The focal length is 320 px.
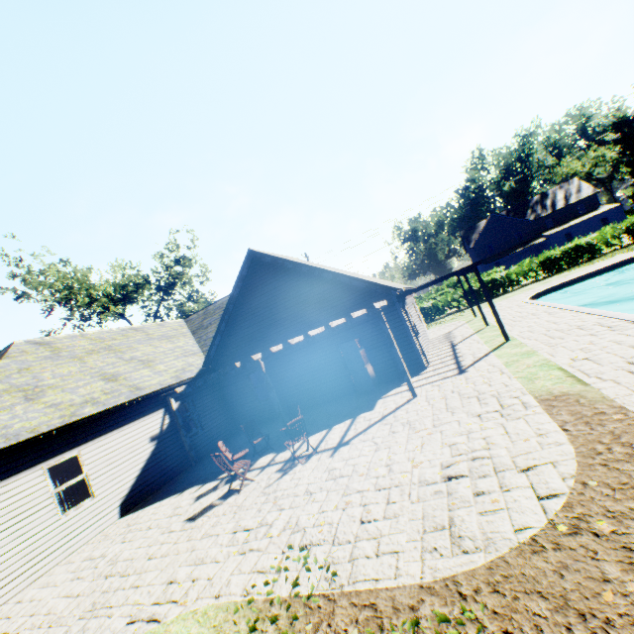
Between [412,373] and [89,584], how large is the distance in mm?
11265

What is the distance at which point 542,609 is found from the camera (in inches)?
110

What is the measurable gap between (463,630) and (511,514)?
5.11ft

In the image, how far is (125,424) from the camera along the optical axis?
11.5 metres

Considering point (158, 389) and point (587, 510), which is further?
point (158, 389)

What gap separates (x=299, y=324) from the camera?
14555 mm

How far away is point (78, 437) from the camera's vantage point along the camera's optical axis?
10.1 m

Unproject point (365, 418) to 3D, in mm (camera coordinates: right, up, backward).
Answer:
(1504, -3178, -9922)

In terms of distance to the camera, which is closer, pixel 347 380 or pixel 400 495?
pixel 400 495

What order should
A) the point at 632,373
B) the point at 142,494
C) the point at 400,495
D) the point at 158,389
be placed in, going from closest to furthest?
the point at 400,495 → the point at 632,373 → the point at 142,494 → the point at 158,389

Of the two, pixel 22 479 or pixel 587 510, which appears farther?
pixel 22 479

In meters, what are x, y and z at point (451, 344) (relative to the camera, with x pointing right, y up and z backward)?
(6.63, -1.35, -15.66)

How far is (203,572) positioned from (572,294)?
23.9 metres

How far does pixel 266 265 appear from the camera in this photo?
585 inches

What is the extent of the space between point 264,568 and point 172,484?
8328mm

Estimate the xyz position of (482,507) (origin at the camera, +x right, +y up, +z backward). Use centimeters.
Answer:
(222, -255, -423)

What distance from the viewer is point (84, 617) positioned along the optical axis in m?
5.56

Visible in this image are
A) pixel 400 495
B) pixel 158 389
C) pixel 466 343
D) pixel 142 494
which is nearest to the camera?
pixel 400 495

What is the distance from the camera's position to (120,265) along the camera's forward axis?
3272 centimetres

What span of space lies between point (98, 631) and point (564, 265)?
110 ft

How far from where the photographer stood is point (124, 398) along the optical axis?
11.8m

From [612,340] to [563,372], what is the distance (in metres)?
1.81

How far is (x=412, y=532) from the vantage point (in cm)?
432
